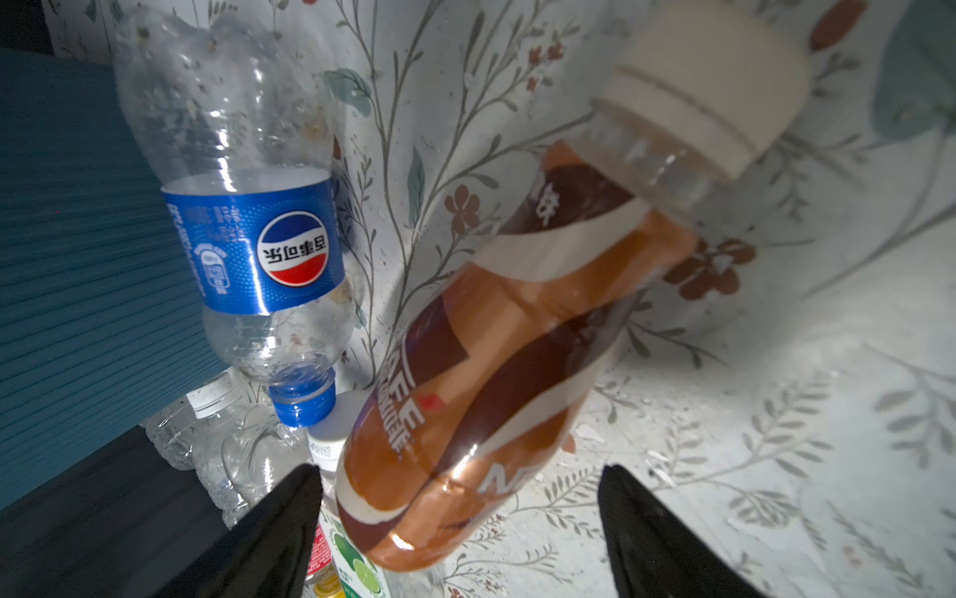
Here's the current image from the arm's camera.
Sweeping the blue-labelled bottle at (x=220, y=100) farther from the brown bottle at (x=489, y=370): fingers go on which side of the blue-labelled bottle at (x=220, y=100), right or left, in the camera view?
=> Right
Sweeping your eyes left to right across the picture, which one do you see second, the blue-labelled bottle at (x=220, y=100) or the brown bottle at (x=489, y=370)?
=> The brown bottle
